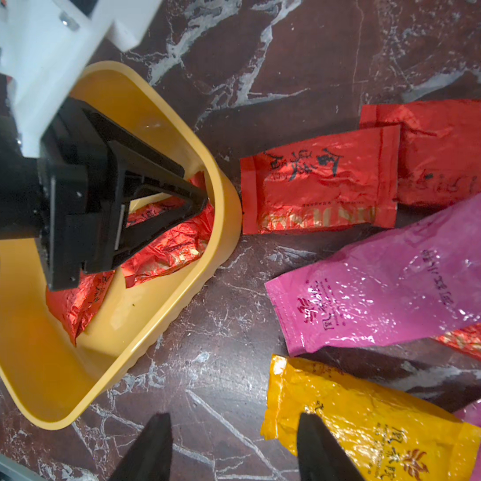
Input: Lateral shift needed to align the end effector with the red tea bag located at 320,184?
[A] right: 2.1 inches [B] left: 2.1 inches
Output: [A] right: 2.1 inches
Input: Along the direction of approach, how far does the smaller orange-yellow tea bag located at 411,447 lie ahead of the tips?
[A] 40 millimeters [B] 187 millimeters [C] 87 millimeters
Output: [A] 40 millimeters
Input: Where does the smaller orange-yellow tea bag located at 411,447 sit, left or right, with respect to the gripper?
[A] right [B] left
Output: [A] right
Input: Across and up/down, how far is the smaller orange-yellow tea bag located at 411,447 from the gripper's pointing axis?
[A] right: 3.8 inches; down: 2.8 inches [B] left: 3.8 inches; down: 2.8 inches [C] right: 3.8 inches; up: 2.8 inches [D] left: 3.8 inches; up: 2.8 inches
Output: [A] right: 3.8 inches; down: 2.8 inches
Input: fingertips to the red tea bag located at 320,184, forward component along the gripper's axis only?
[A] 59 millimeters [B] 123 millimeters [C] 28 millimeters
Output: [B] 123 millimeters
